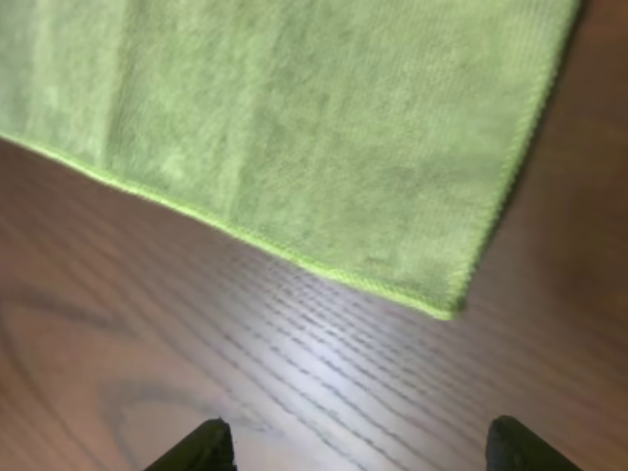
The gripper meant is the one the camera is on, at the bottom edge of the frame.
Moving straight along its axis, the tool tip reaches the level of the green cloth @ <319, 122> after 11 cm.
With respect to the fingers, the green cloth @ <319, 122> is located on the left.
